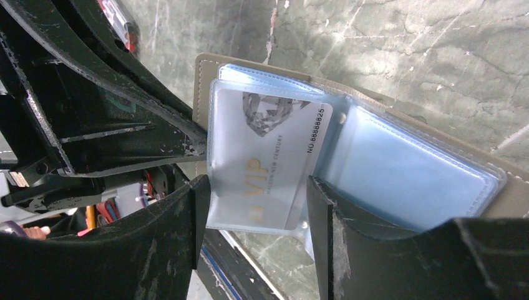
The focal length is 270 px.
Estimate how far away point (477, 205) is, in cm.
9.0
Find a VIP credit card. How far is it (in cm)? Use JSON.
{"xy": [269, 124], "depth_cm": 12.4}
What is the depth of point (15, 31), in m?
0.12
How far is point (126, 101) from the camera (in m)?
0.14
